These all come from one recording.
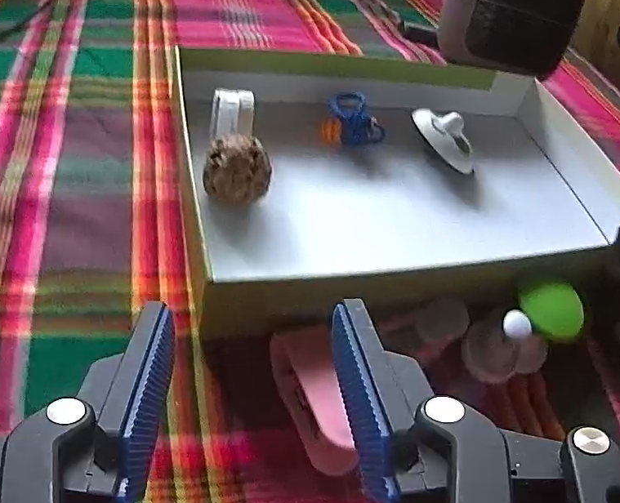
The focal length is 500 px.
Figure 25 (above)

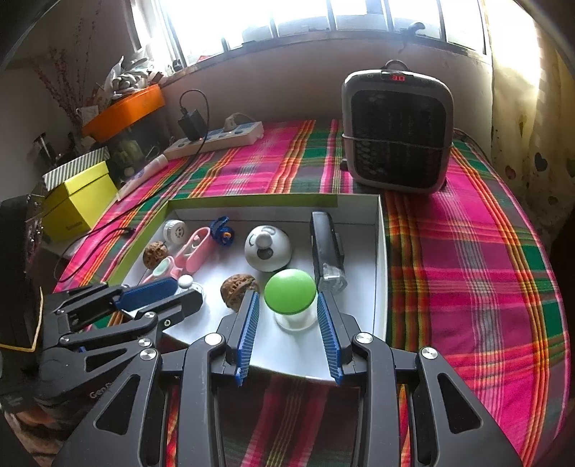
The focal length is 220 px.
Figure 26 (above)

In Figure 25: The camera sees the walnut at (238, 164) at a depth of 7.8 inches.
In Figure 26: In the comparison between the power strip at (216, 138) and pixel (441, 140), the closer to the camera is pixel (441, 140).
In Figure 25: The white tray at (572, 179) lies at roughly 11.4 inches from the camera.
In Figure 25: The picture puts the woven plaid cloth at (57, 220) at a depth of 7.4 inches.
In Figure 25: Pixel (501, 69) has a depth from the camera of 14.3 inches.
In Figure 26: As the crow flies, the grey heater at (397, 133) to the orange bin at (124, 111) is 23.2 inches.
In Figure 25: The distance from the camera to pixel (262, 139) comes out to 9.8 inches.
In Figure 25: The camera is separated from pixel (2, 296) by 6.3 inches.
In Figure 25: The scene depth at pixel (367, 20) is 15.5 inches.
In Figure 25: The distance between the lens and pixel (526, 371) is 7.7 inches.
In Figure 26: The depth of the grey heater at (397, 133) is 6.8 inches.
